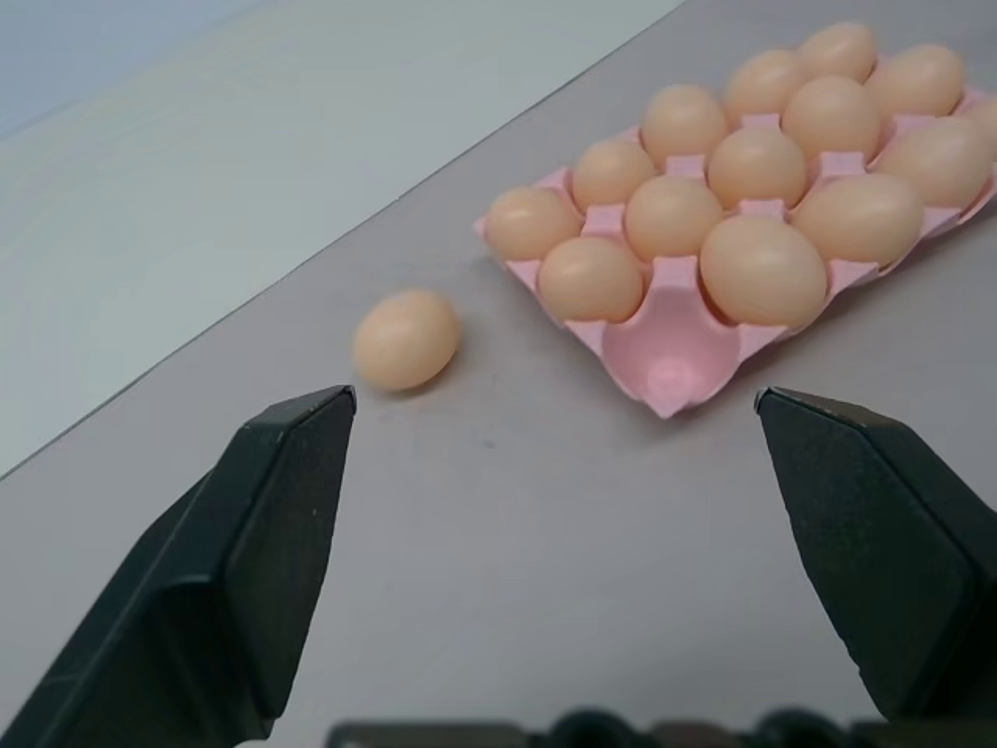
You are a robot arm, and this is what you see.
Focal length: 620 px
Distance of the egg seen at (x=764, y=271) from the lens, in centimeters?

~21.5 centimeters

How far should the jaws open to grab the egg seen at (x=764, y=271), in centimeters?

~4.4 centimeters

